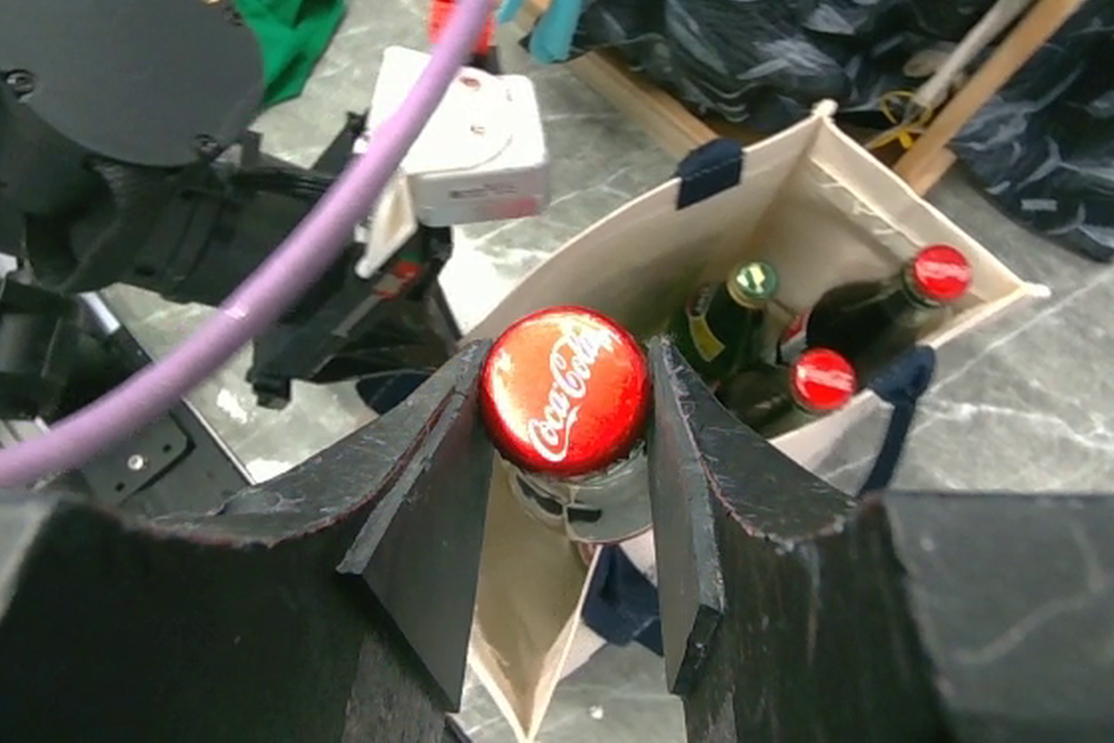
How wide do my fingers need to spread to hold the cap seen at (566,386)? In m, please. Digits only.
0.027
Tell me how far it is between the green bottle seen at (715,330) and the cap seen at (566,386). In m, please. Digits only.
0.394
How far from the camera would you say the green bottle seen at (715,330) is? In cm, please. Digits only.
50.6
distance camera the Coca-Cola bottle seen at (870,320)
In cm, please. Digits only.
40.8
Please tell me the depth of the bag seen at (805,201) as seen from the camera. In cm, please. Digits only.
47.7
